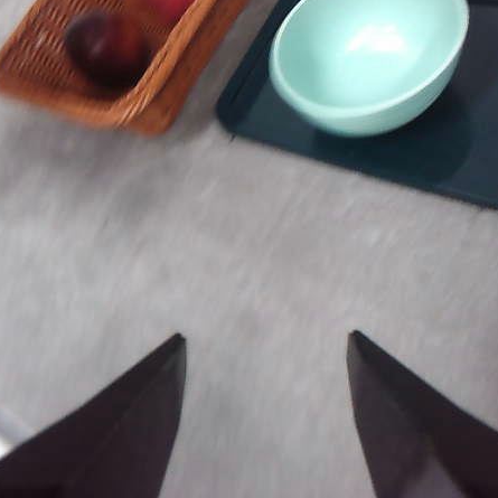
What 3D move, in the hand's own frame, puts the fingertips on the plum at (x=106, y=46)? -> left 0.128 m, up 0.061 m, forward 0.336 m
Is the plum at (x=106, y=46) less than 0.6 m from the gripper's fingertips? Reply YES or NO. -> YES
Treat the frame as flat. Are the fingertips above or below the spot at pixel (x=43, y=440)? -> above
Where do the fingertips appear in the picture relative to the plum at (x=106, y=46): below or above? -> below
